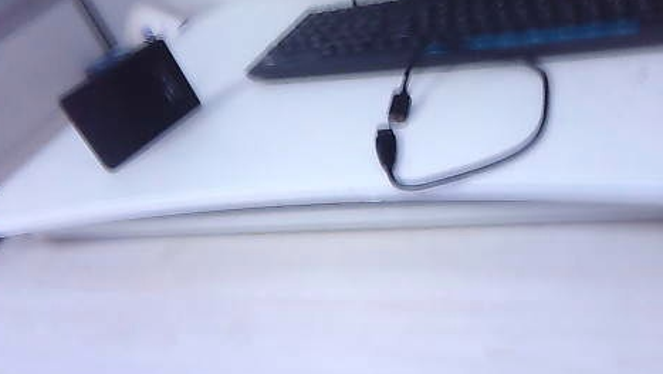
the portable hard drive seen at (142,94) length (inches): 5
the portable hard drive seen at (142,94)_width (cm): 8
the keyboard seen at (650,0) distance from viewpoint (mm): 494
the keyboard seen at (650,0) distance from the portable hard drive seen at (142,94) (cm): 47
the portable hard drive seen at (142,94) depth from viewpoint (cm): 63
